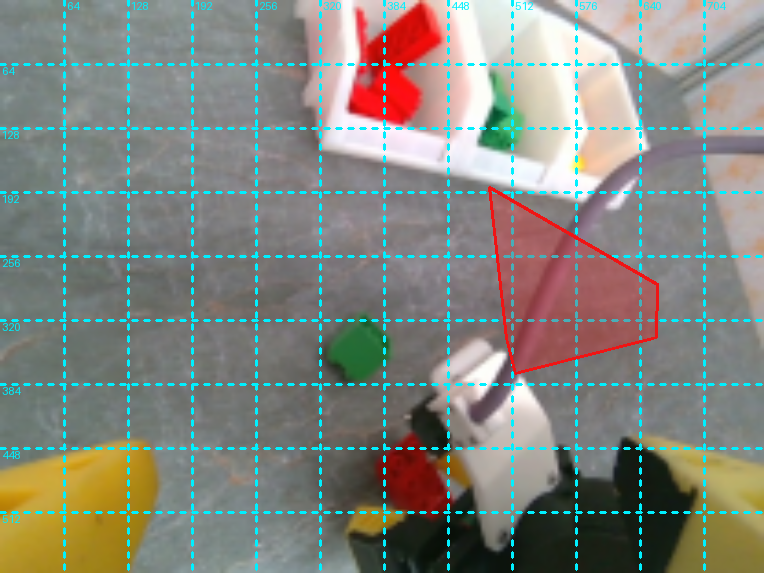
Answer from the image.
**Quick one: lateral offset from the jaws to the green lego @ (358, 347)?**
1.5cm to the left.

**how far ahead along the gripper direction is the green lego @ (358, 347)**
18.9cm along the approach axis.

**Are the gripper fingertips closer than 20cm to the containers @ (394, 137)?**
No.

